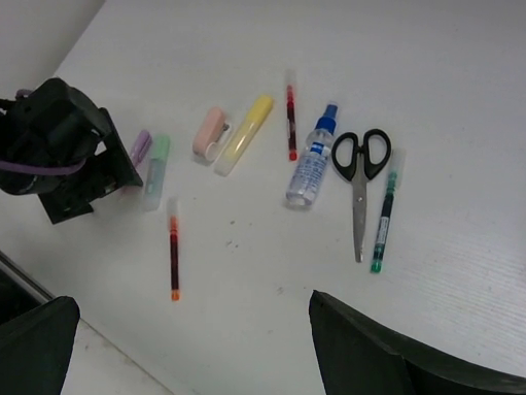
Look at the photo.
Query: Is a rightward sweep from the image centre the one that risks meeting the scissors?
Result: Yes
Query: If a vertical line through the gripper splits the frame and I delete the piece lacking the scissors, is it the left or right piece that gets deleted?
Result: Left
